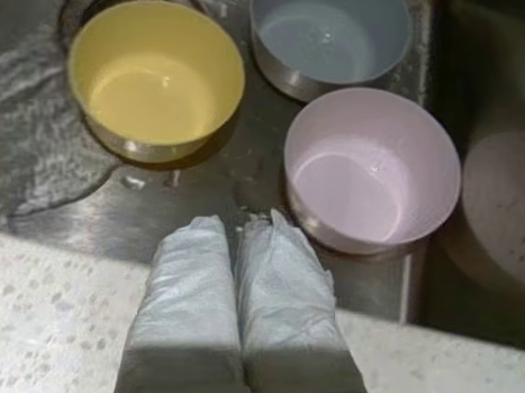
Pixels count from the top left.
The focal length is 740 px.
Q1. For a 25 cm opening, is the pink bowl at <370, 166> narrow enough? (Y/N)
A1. Y

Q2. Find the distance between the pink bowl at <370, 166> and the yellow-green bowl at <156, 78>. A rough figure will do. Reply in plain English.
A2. The distance is about 15 cm.

